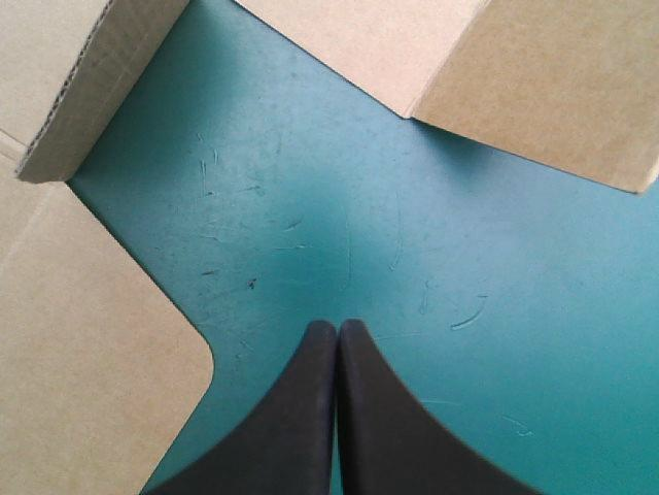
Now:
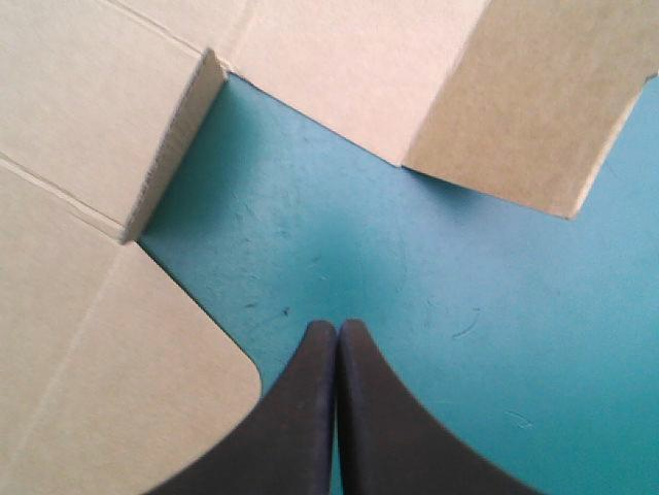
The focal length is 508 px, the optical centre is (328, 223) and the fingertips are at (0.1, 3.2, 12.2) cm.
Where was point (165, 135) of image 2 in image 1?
[92, 28]
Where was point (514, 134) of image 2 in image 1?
[564, 83]
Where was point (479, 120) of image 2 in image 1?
[517, 64]
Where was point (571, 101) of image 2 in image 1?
[648, 44]
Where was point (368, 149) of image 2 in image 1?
[371, 93]
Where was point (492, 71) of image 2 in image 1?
[538, 5]
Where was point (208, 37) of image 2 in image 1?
out of view
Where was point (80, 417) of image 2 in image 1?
out of view
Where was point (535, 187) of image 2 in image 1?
[592, 151]
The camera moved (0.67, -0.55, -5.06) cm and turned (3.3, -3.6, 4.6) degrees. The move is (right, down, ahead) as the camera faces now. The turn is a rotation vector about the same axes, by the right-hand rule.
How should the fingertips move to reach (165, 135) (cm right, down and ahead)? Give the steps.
In image 1: (92, 28)
Lens distortion: small
With the camera's turn undone = (92, 28) rotated by (-3.3, 3.6, -4.6) degrees = (121, 83)
Shift in y = 83 - 135 = -52 px
Pixels from centre = 83 - 223 = -140 px
Depth = (focal length * move down - pixels from centre * move ahead) / shift = (508 * (-0.55) - (-140) * (-5.06)) / (-52) = (-279.4 - 708.4) / (-52) = -987.8 / (-52) = 19.0 cm
Right of the camera = (x - centre x) * depth / focal length = (165 - 328) * 19.0 / 508 = -6.1 cm
Down from the camera = (y - centre y) * depth / focal length = (135 - 223) * 19.0 / 508 = -3.3 cm
Offset = (right, down, depth) - fingertips = (-6.1, -3.3, 19.0) - (0.1, 3.2, 12.2) = (-6.2, -6.5, 6.8) cm
If I closed now, would that point be between the fingertips? no
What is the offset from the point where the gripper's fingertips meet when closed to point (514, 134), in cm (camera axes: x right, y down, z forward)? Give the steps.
In image 1: (564, 83)
Lens distortion: small
With the camera's turn undone = (564, 83) rotated by (-3.3, 3.6, -4.6) degrees = (589, 90)
Shift in x = 589 - 514 = 75 px
Pixels from centre = 589 - 328 = 261 px
Depth = (focal length * move right - pixels from centre * move ahead) / shift = (508 * 0.67 - 261 * (-5.06)) / 75 = (340.36 - (-1320.66)) / 75 = 1661.02 / 75 = 22.1 cm
Right of the camera = (x - centre x) * depth / focal length = (514 - 328) * 22.1 / 508 = 8.1 cm
Down from the camera = (y - centre y) * depth / focal length = (134 - 223) * 22.1 / 508 = -3.9 cm
Offset = (right, down, depth) - fingertips = (8.1, -3.9, 22.1) - (0.1, 3.2, 12.2) = (8.0, -7.1, 9.9) cm
If I closed now, would that point be between the fingertips? no
